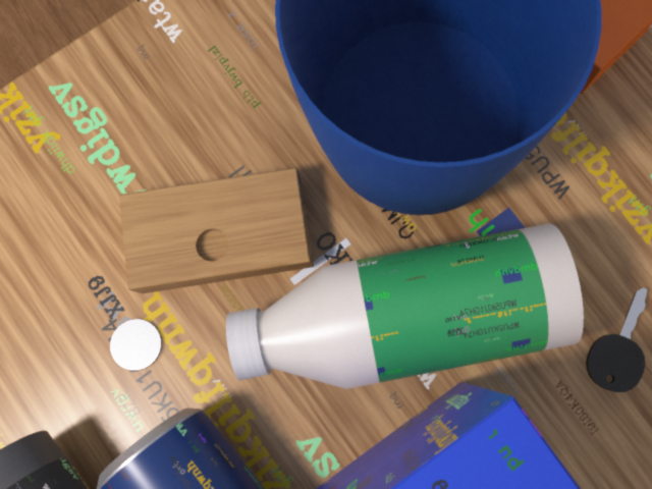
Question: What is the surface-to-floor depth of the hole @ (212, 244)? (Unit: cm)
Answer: 0.5

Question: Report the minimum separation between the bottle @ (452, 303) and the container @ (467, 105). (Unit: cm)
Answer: 1.6

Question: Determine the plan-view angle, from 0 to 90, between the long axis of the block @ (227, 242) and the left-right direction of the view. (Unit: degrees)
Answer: 8

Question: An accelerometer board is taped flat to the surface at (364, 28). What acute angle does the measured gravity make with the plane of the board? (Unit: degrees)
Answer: 6

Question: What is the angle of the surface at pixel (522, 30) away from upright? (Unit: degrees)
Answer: 4

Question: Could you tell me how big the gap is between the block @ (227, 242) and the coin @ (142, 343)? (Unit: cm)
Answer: 1.2

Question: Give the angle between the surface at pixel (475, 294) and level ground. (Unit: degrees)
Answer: 1

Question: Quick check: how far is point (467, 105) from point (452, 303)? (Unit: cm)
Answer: 11.4

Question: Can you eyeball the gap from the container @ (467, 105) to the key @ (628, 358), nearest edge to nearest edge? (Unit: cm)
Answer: 8.6

